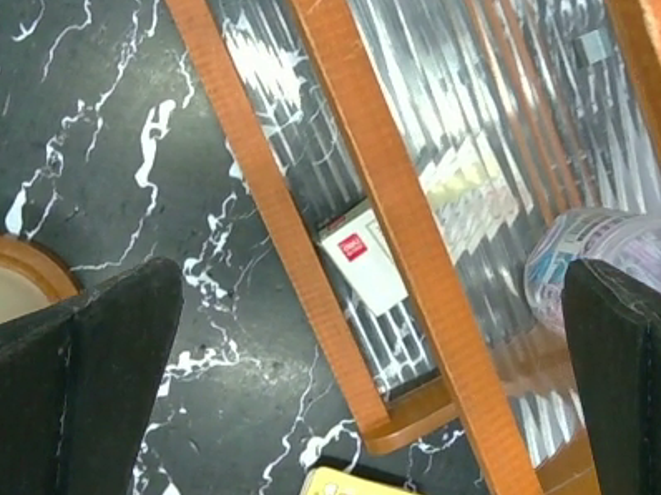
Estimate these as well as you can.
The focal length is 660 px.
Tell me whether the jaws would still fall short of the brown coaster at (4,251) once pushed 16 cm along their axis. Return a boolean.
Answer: False
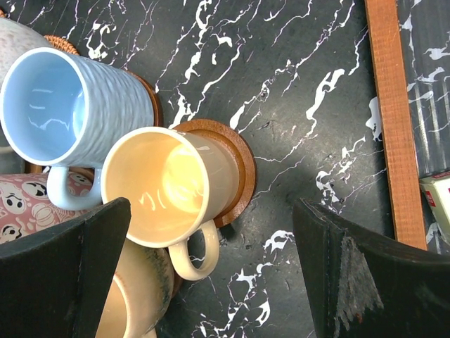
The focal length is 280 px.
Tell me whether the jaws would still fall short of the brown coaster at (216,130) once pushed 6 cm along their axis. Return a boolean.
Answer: True
